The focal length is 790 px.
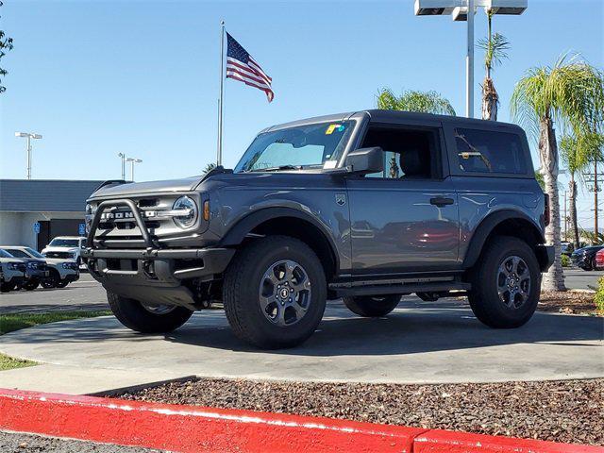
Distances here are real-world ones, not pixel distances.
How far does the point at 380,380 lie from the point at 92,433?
6.56 ft

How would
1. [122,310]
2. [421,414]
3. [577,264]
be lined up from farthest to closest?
[577,264] → [122,310] → [421,414]

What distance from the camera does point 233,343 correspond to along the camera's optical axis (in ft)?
24.3

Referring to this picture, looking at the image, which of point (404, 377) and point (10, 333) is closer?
point (404, 377)

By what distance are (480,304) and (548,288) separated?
7204mm

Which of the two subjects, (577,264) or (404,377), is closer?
(404,377)

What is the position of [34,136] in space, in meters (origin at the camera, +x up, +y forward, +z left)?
(8.24, 72.56, 24.46)

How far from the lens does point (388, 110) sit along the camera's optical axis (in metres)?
8.07

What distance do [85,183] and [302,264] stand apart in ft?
167

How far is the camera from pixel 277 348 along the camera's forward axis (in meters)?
6.84

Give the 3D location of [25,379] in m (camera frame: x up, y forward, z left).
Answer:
(-1.07, 5.52, 1.92)

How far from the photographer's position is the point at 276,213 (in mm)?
6750

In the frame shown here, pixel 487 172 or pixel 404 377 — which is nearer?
pixel 404 377

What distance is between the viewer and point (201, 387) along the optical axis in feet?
17.6

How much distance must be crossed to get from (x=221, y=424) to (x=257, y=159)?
14.6ft

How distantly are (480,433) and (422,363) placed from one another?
2188 mm

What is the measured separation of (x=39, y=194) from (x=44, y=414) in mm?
52516

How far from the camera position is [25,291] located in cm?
2345

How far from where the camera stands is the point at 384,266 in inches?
296

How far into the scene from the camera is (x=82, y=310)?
41.3 ft

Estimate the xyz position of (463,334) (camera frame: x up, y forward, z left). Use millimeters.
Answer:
(-1104, 8109, -1654)

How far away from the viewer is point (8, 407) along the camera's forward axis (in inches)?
191

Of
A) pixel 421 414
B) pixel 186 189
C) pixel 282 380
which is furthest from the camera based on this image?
pixel 186 189
